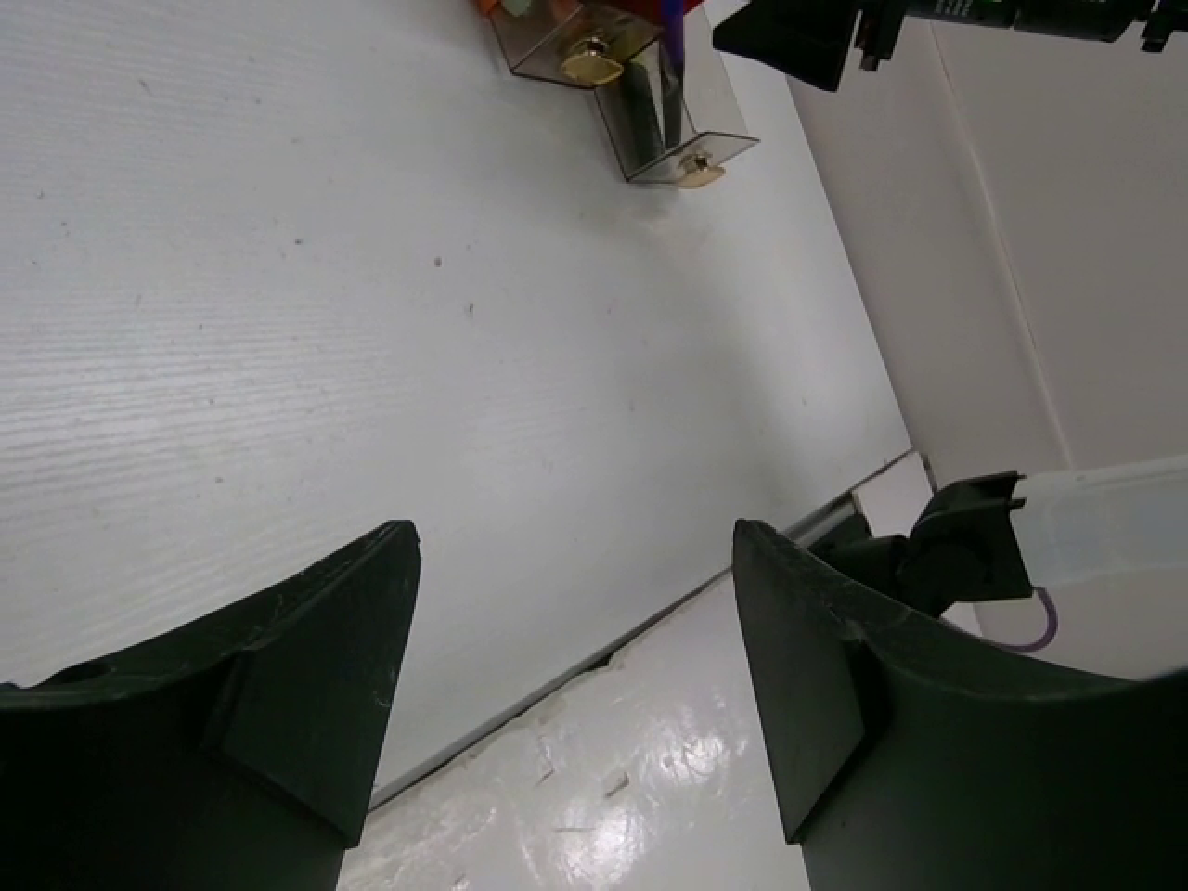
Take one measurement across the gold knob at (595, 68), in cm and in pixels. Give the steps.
True size ~ 3.1 cm
Endpoints: (573, 46), (608, 82)
Size in pixels = sqrt((608 - 573)**2 + (82 - 46)**2) = 50 px
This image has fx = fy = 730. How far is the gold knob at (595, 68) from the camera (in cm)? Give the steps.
Depth = focal length * true size / size in pixels = 730 * 3.1 / 50 = 45.3 cm
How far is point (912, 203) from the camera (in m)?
0.742
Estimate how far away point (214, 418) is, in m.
0.255
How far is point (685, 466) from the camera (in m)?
0.462
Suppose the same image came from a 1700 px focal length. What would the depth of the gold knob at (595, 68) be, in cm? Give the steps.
Depth = focal length * true size / size in pixels = 1700 * 3.1 / 50 = 105.4 cm
